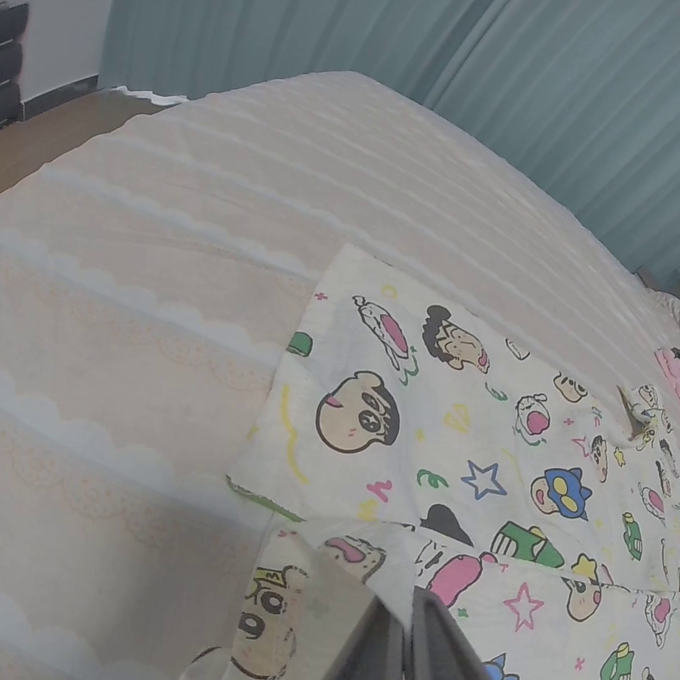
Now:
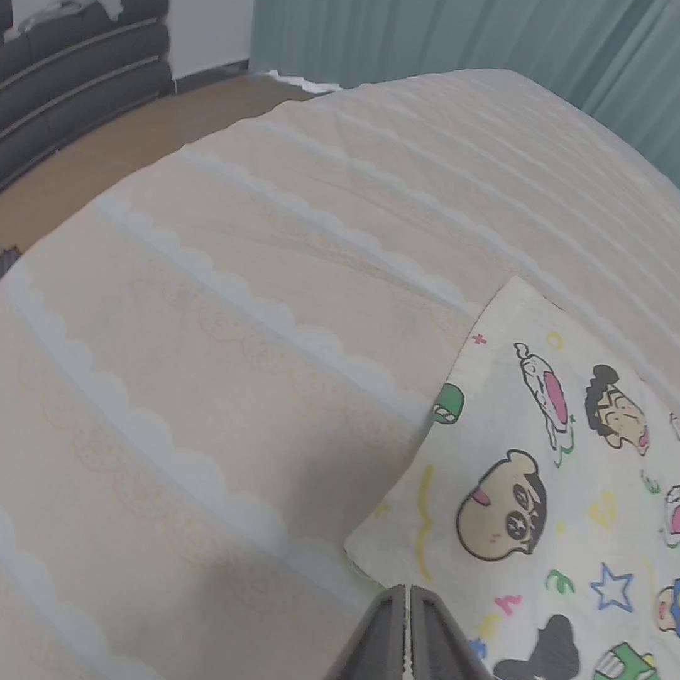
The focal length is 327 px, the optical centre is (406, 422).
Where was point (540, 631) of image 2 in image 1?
[423, 520]
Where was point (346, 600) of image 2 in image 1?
[238, 520]
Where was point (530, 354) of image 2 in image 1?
[367, 302]
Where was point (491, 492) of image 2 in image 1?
[342, 398]
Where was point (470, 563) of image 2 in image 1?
[336, 457]
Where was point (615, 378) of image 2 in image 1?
[448, 314]
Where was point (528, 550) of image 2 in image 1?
[387, 442]
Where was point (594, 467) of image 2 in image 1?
[441, 386]
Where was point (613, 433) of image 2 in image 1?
[454, 358]
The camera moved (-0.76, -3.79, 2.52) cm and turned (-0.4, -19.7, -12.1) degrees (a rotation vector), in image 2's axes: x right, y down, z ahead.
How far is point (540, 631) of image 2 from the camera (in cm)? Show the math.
Same point in image 1: (423, 520)
Lens distortion: too large to triangulate
Estimated depth ≈ 11.9 cm
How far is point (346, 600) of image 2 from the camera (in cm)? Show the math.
Same point in image 1: (238, 520)
Lens distortion: too large to triangulate
Estimated depth ≈ 11.2 cm
